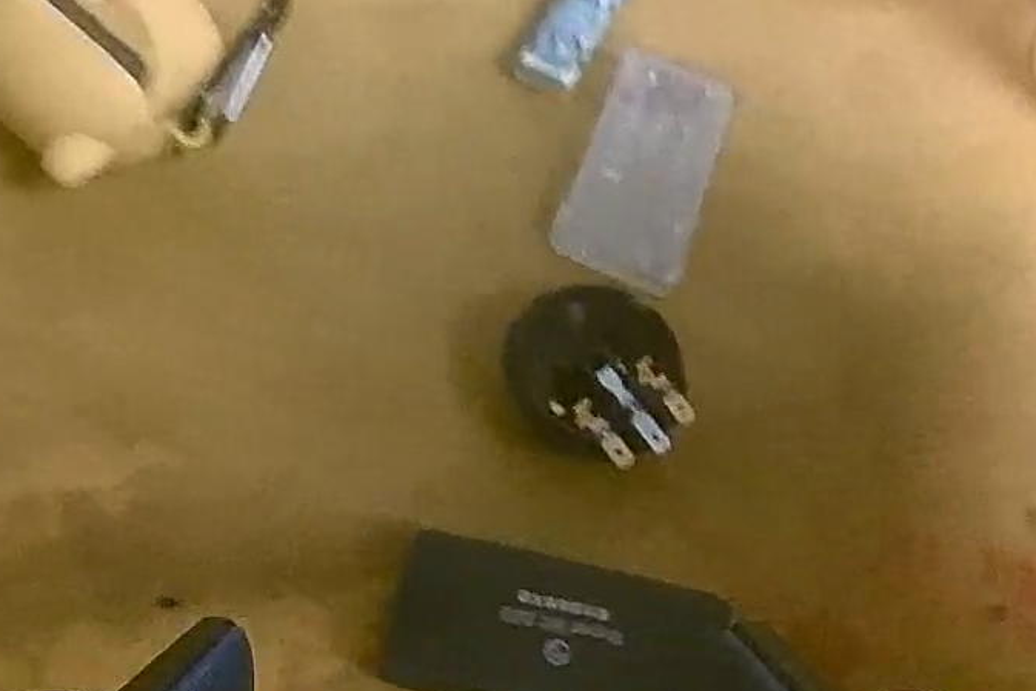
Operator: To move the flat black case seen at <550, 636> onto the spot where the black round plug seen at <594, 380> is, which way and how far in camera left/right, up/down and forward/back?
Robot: Right 1.0 centimeters; up 5.1 centimeters; forward 2.0 centimeters
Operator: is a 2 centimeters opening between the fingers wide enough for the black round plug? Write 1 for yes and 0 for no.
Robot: 0
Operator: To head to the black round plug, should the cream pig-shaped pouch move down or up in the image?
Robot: Down
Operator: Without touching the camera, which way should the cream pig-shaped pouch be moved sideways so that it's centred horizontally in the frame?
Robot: Right
